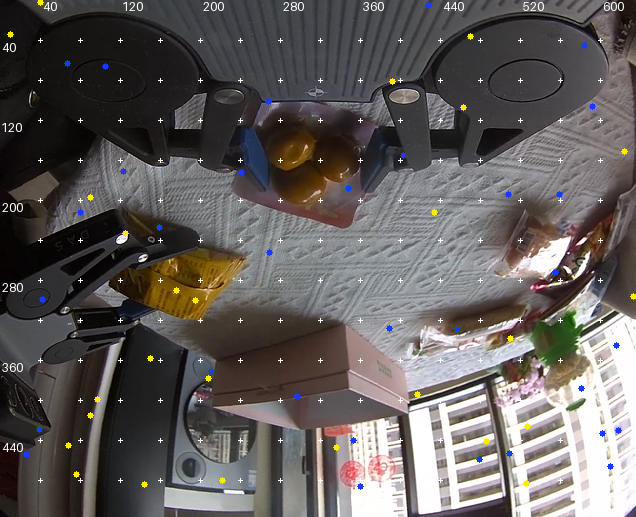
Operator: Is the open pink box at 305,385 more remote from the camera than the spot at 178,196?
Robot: Yep.
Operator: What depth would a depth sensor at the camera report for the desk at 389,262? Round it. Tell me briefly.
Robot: 22 centimetres from the camera.
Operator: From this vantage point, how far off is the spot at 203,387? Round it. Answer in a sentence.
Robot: It's about 144 centimetres away.
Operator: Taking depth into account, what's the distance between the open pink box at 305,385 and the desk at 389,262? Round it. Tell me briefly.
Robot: Close to 15 centimetres.
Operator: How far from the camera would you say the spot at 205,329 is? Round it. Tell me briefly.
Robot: About 30 centimetres from the camera.
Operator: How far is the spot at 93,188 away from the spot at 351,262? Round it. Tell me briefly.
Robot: About 20 centimetres apart.
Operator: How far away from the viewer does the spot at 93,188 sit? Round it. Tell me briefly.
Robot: Maybe 16 centimetres.
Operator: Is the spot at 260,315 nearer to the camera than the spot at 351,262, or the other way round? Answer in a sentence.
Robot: The closer one is the spot at 351,262.
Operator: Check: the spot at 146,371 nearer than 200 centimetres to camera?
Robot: Yep.
